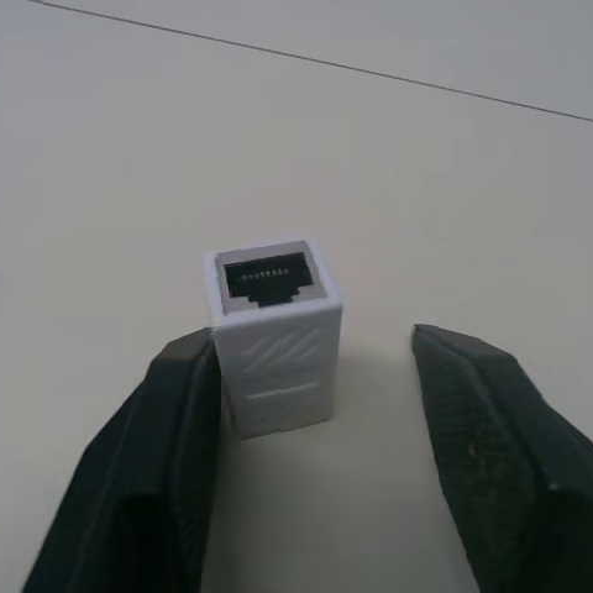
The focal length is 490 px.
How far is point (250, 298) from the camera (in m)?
0.08
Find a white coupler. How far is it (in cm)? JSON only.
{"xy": [274, 326], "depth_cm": 7.8}
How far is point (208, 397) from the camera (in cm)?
8.2
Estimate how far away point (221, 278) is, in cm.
8.2
